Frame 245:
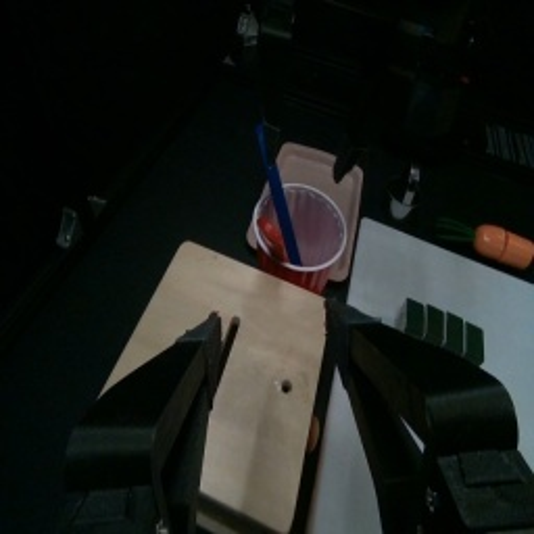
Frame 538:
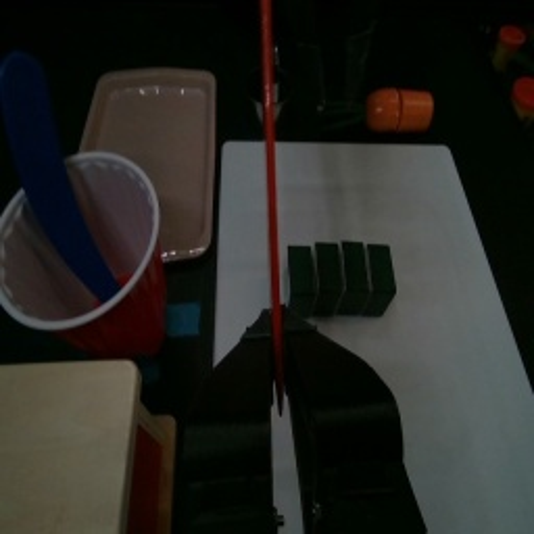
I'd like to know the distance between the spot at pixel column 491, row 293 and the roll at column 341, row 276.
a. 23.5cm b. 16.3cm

b

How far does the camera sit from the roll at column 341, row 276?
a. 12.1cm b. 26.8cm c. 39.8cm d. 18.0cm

b

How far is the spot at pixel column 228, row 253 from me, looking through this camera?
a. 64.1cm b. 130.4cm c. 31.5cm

c

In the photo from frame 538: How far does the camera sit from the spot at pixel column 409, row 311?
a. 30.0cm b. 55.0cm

a

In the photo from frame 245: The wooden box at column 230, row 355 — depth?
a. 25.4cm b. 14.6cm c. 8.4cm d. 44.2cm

a

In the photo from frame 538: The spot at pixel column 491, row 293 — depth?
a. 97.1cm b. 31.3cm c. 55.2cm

b

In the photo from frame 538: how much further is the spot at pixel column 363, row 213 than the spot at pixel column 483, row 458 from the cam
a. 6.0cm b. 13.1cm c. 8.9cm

c

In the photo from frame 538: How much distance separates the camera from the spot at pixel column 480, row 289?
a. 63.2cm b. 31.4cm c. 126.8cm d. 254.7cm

b

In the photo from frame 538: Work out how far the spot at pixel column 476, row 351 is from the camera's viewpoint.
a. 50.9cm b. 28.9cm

b

